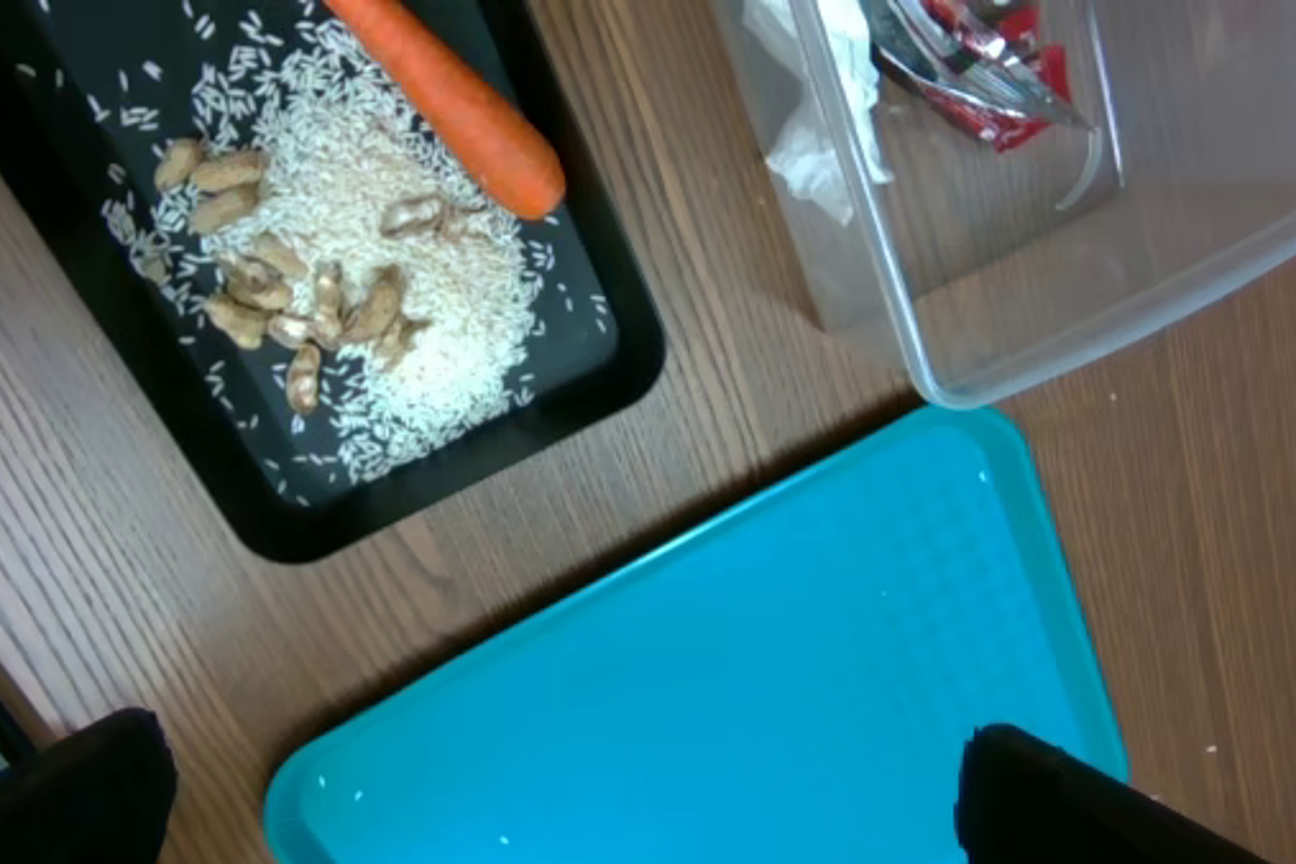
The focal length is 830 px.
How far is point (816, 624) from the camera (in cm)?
42.3
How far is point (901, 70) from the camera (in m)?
0.329
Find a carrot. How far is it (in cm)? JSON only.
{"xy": [509, 162], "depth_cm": 31.2}
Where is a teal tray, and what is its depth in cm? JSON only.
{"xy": [681, 755], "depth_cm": 43.1}
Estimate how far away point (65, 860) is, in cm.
7.7
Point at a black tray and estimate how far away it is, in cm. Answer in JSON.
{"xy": [300, 512], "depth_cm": 35.9}
